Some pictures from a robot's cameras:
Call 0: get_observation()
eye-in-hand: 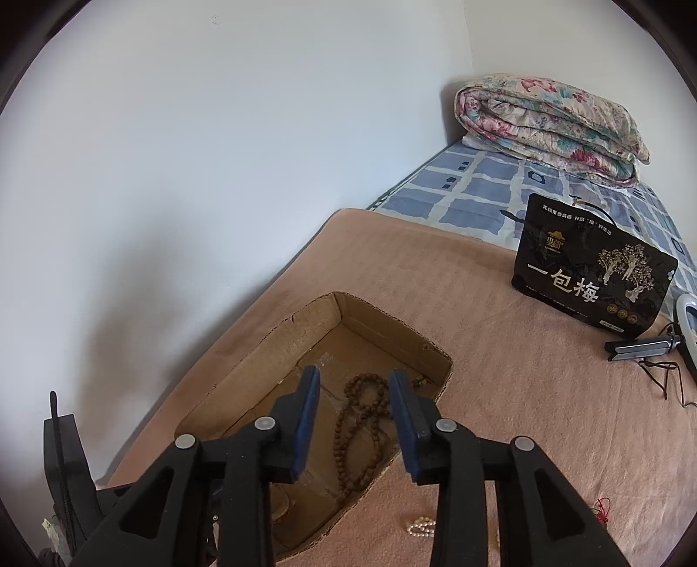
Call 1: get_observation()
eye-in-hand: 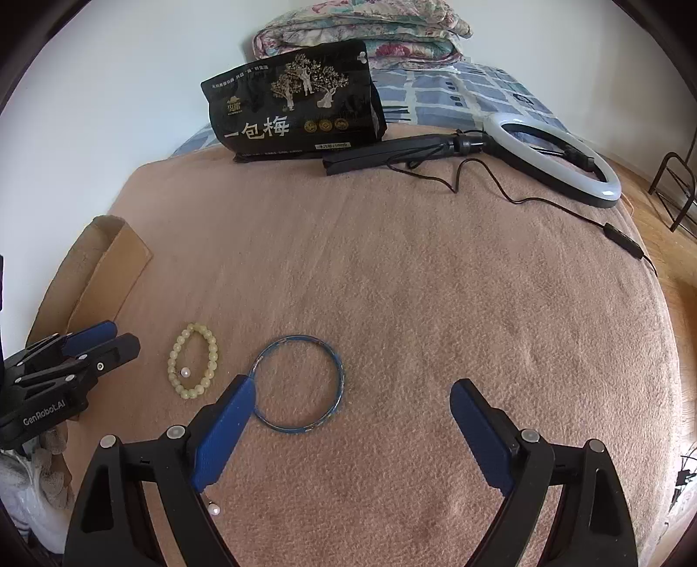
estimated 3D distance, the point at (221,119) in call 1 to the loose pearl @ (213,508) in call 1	442 mm
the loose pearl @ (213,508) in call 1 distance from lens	128 mm
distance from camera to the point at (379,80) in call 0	457 mm
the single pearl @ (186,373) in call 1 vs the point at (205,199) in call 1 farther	The point at (205,199) in call 1
